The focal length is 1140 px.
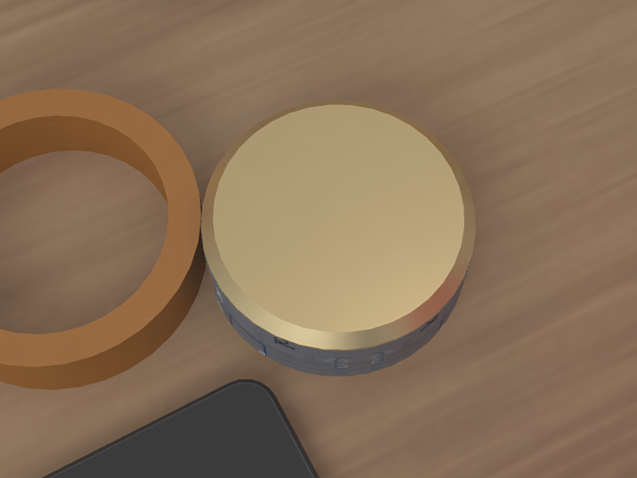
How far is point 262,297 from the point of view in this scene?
0.34 meters

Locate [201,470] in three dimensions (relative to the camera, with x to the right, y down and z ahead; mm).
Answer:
(-35, 70, 344)

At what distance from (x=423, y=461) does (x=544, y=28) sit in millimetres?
168

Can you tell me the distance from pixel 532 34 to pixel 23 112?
18.3 centimetres

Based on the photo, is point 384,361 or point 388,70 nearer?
point 384,361

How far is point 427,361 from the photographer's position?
366 millimetres

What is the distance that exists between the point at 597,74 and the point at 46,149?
0.20 m

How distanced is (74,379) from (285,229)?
81 mm

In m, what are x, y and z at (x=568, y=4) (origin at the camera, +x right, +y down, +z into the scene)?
(0.093, -0.087, 0.422)

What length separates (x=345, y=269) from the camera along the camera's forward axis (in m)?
0.34

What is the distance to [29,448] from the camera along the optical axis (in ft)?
1.16

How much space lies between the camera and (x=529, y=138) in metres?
0.40

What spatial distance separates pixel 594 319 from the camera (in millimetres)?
372

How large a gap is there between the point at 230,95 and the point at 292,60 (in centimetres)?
2.6

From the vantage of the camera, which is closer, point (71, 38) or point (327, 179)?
point (327, 179)

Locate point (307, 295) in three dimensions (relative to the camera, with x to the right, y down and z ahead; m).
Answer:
(-0.003, 0.017, 0.338)

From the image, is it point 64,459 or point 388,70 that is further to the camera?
point 388,70

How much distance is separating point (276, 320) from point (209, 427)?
4.2 cm

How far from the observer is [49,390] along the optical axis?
36.2cm

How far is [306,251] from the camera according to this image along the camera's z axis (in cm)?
34.4

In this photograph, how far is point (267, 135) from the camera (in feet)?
1.18
